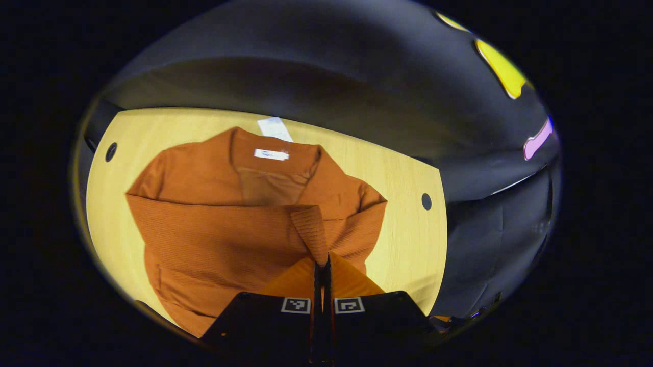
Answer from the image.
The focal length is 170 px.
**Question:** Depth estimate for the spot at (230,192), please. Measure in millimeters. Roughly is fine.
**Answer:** 213

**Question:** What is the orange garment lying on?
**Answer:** The orange garment is lying on a light wooden table.

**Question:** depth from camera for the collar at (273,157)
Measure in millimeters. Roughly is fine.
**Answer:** 256

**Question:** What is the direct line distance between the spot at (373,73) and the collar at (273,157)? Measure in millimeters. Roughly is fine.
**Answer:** 207

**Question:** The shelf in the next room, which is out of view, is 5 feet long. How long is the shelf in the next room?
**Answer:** 5 feet

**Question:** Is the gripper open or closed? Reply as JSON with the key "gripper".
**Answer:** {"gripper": "closed"}

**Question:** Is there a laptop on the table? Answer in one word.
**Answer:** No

